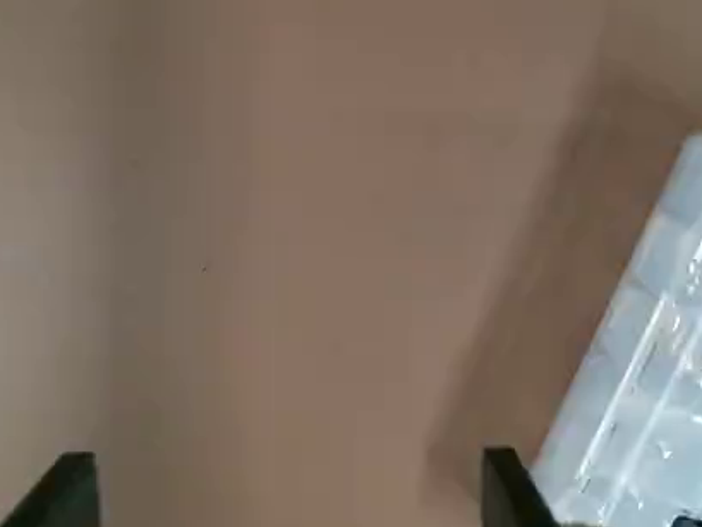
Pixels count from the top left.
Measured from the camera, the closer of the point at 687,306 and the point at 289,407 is the point at 687,306.
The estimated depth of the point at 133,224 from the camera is 534 mm.
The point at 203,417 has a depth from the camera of 561 mm.
